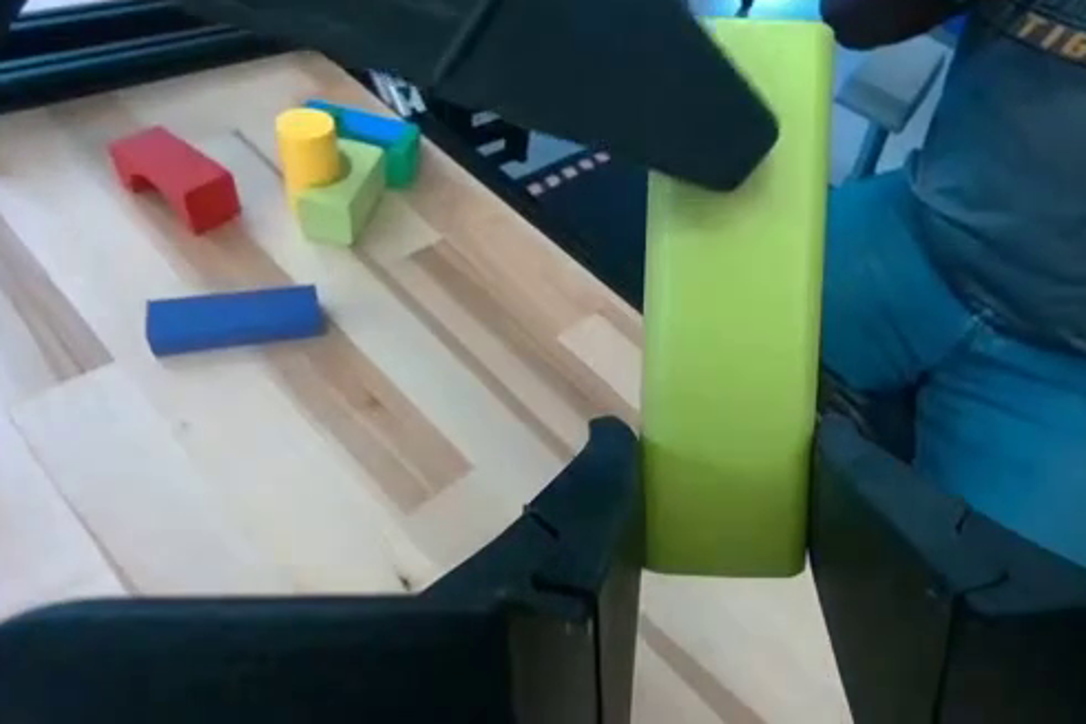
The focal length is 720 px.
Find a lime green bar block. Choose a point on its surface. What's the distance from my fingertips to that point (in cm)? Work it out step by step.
Where the fingertips would meet: at (719, 458), depth ≈ 11.0 cm
Lime green bar block: at (731, 240), depth ≈ 9.5 cm
Ahead = object depth − fingertip depth = 9.5 − 11.0 = -1.5 cm
Right of the fingertips ≈ 0.0 cm
Down from the fingertips ≈ -3.1 cm
Straight-line distance = √(ahead² + right² + down²) = √((-1.5)² + 0.0² + (-3.1)²) = 3.4 cm
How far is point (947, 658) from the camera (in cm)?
6.1
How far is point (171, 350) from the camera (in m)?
0.338
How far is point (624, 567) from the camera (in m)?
0.074
